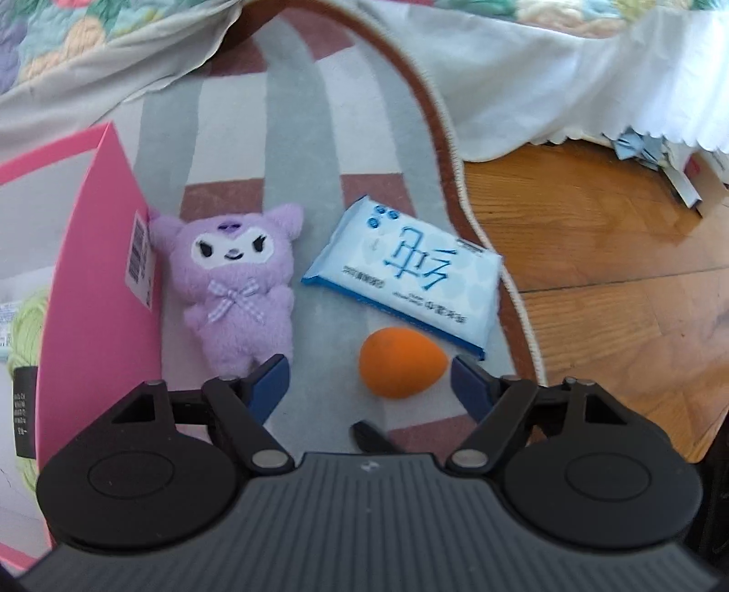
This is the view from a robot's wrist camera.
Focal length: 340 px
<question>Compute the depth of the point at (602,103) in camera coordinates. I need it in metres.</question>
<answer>The point at (602,103) is at a depth of 0.320 m.</answer>
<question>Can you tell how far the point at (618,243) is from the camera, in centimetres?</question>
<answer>The range from the camera to the point at (618,243) is 31.3 cm.</answer>
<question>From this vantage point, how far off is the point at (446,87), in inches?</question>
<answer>The point at (446,87) sits 10.4 in from the camera.</answer>
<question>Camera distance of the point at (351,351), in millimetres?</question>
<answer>Seen from the camera, the point at (351,351) lies at a depth of 201 mm.</answer>
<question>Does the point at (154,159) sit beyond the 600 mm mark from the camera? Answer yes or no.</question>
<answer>no</answer>
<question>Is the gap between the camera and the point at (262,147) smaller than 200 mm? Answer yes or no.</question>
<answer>no</answer>
